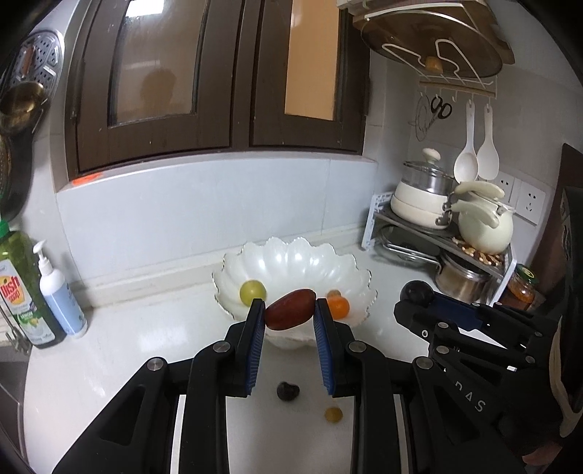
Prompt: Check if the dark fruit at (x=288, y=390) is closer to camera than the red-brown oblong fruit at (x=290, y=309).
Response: no

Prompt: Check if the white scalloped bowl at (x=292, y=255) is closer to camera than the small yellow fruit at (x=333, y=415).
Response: no

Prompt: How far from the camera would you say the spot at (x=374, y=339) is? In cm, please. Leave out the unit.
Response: 34.7

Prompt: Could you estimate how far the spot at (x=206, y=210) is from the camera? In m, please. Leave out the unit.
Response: 0.406

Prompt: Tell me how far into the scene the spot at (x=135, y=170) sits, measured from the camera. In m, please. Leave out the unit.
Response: 0.306

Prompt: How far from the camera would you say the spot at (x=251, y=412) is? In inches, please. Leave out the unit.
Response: 9.0

